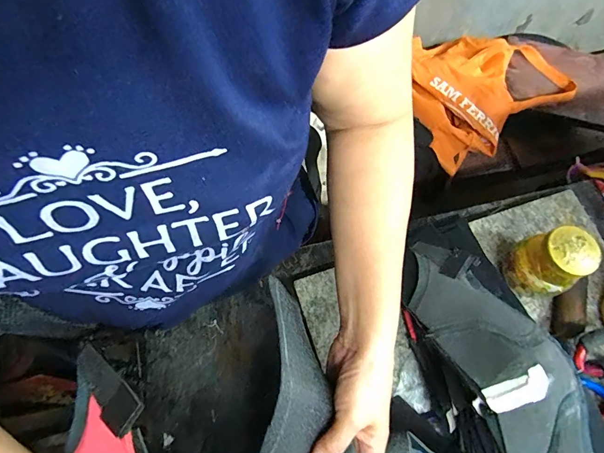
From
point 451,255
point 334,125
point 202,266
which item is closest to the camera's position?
point 202,266

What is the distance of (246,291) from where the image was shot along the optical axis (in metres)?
0.463

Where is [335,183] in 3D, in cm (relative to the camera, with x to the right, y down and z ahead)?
(3.1, -4.0, 34.1)

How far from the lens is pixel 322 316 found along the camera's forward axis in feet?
1.427

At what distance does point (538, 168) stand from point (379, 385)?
730mm

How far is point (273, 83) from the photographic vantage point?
0.191 metres

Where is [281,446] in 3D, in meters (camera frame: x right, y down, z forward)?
(-0.017, 0.180, 0.292)

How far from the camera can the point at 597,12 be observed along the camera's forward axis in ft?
2.794

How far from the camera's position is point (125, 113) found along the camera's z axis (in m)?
0.170

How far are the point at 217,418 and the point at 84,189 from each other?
32.2 centimetres

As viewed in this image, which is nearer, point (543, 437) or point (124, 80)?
point (124, 80)

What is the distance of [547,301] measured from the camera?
438 mm

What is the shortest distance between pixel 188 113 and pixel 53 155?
6.3 centimetres

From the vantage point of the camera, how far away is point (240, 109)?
0.622 feet

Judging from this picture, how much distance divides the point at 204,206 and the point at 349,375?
18.2cm

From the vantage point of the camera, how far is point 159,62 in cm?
15.6

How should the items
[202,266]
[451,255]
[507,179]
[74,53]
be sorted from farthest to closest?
[507,179] > [451,255] > [202,266] > [74,53]

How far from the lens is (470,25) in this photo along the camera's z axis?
2.714 feet

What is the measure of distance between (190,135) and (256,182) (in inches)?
2.02

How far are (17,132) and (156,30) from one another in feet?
0.243

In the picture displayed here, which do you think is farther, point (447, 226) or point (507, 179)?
point (507, 179)

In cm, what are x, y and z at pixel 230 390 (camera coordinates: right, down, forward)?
(-8.3, 19.2, 42.3)
